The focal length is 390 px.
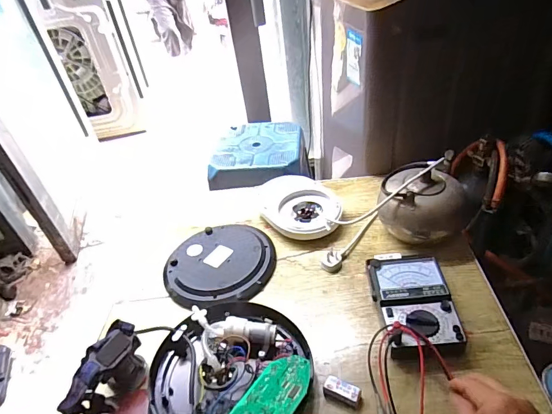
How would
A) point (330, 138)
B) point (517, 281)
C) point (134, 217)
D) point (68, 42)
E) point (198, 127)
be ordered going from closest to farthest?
point (517, 281), point (330, 138), point (134, 217), point (68, 42), point (198, 127)

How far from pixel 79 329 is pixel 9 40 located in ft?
4.078

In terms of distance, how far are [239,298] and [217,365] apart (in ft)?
0.438

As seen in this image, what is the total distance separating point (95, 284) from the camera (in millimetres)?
1428

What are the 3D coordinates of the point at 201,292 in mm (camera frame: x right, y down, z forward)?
(-131, 154, 709)

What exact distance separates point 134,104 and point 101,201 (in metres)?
0.775

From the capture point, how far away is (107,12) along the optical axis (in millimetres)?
2014

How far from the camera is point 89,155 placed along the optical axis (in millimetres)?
2187

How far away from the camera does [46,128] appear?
6.408 feet

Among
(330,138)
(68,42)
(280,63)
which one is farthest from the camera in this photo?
(68,42)

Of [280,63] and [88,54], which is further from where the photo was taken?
[88,54]

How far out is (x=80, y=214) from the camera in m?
1.677

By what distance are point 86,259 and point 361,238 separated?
1.165m

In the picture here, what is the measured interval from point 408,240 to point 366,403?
30.2 cm

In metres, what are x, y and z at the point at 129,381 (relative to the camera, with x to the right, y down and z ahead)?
(-0.211, 0.253, 0.582)

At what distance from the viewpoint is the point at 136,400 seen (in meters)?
0.569

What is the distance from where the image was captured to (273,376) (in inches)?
21.15

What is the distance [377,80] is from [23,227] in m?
1.433

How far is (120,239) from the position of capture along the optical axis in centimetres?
160.9

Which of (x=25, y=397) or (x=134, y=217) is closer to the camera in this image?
(x=25, y=397)

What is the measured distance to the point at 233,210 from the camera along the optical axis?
1814mm

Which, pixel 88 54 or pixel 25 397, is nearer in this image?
pixel 25 397

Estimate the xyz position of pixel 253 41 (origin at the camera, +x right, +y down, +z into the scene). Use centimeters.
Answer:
(-7.3, -55.3, 131.8)
